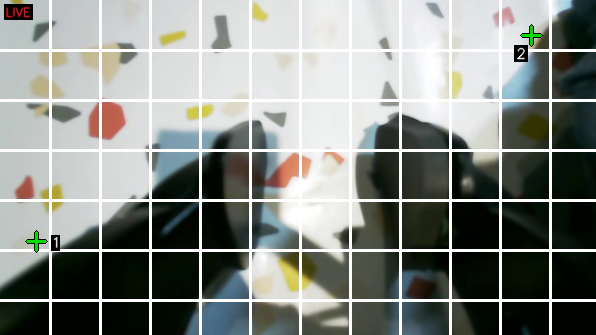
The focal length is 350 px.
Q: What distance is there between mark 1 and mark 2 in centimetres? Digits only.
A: 21.0
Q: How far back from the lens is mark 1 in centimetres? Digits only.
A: 13.9
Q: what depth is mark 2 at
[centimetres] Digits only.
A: 13.5
